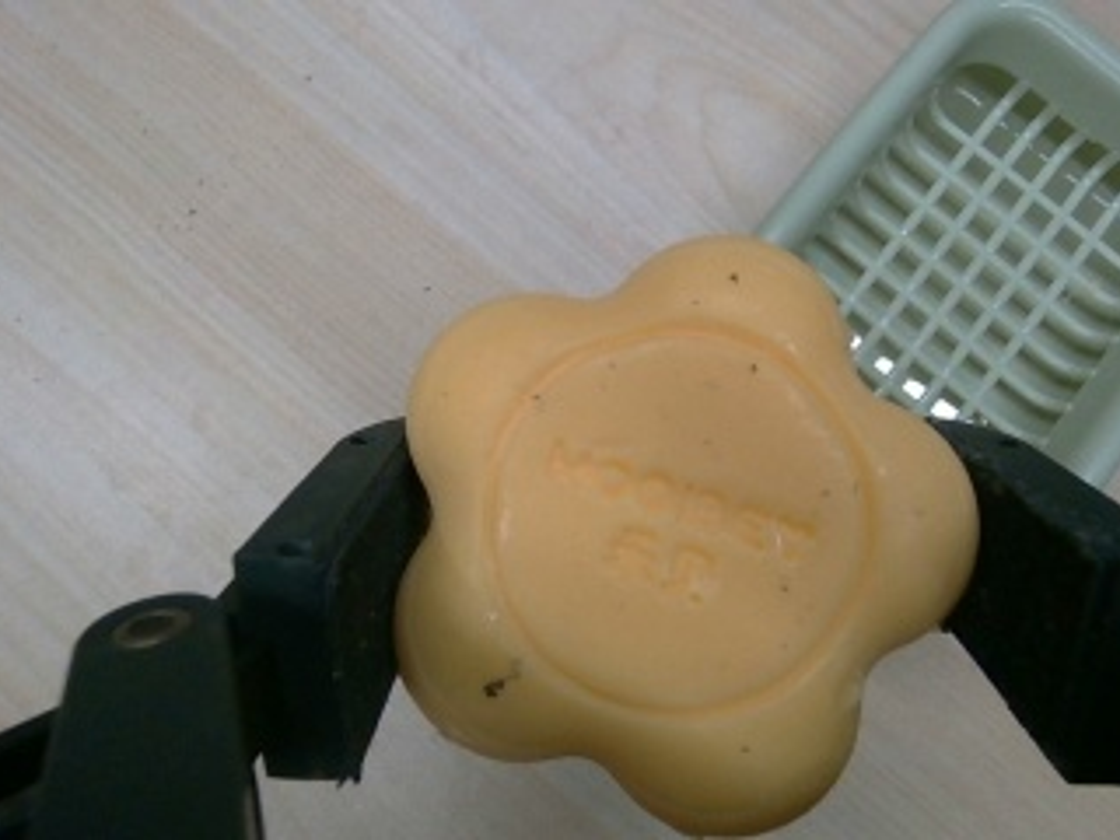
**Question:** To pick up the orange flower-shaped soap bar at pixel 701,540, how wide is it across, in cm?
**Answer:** 5.9

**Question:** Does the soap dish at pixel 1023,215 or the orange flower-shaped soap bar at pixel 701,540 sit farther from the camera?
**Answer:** soap dish

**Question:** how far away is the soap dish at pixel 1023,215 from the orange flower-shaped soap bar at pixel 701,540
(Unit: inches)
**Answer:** 5.8

